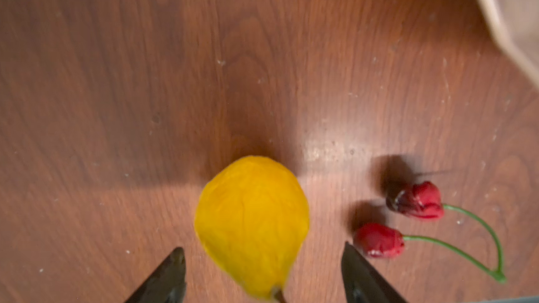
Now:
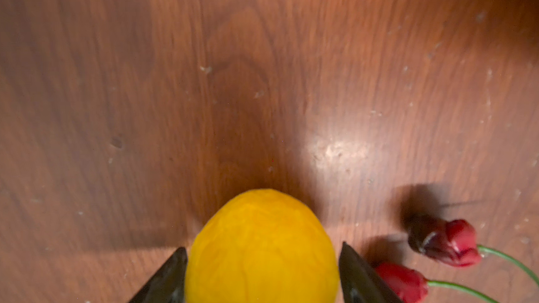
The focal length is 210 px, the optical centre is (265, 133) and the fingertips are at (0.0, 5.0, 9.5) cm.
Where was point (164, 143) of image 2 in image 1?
[190, 119]
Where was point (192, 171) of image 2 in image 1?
[210, 142]
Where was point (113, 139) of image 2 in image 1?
[153, 116]
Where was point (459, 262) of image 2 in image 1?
[423, 213]
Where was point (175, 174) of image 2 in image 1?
[197, 144]
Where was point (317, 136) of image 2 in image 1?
[307, 114]
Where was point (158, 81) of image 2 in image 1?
[187, 72]
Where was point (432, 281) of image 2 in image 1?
[406, 236]
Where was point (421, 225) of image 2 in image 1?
[394, 187]
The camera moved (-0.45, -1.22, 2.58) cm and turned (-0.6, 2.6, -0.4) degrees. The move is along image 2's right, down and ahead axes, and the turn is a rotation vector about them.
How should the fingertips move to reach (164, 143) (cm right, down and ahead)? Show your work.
In image 1: (190, 119)
Lens distortion: small
With the camera's turn undone = (190, 119) rotated by (0.6, -2.6, 0.4) degrees = (179, 116)
Shift in y = 116 − 143 = -27 px
Pixels from centre = 116 − 133 = -17 px
Depth = (focal length × move down − pixels from centre × move ahead) ÷ shift = (210 × (-1.22) − (-17) × 2.58) ÷ (-27) = (-256.2 − (-43.86)) ÷ (-27) = -212.34 ÷ (-27) = 7.9 cm
Right of the camera = (x − centre x) × depth ÷ focal length = (164 − 265) × 7.9 ÷ 210 = -3.8 cm
Down from the camera = (y − centre y) × depth ÷ focal length = (143 − 133) × 7.9 ÷ 210 = 0.4 cm
From the fingertips = (right, down, depth) − fingertips = (-3.8, 0.4, 7.9) − (0.0, 5.0, 9.5) = (-3.8, -4.6, -1.6) cm
Is that point where the fingertips would close? no
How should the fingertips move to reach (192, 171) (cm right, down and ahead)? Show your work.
In image 1: (210, 142)
Lens distortion: small
With the camera's turn undone = (210, 142) rotated by (0.6, -2.6, 0.4) degrees = (200, 139)
Shift in y = 139 − 171 = -32 px
Pixels from centre = 139 − 133 = 6 px
Depth = (focal length × move down − pixels from centre × move ahead) ÷ shift = (210 × (-1.22) − 6 × 2.58) ÷ (-32) = (-256.2 − 15.48) ÷ (-32) = -271.68 ÷ (-32) = 8.5 cm
Right of the camera = (x − centre x) × depth ÷ focal length = (192 − 265) × 8.5 ÷ 210 = -3.0 cm
Down from the camera = (y − centre y) × depth ÷ focal length = (171 − 133) × 8.5 ÷ 210 = 1.5 cm
From the fingertips = (right, down, depth) − fingertips = (-3.0, 1.5, 8.5) − (0.0, 5.0, 9.5) = (-3.0, -3.5, -1.0) cm
Is that point where the fingertips would close? no
